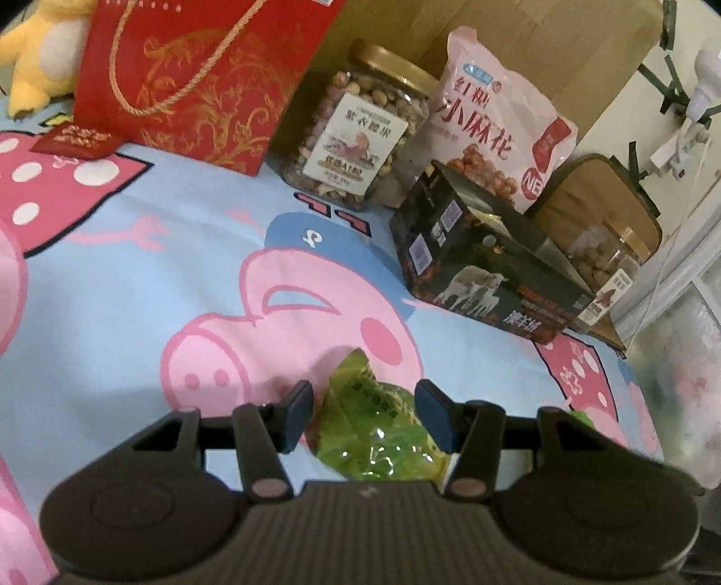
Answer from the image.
Please report how much more distance separates the camera from the surface at (604, 427) than from the surface at (139, 90). In cm, please. Just the number.
12.7
Please report how much more distance separates the camera from the surface at (602, 401) than from the surface at (149, 365). In cm, please. Just the number.
21.9
Please report how much more distance separates the camera from the surface at (222, 147) than from the surface at (466, 480). In cm, please. Just the number.
18.4
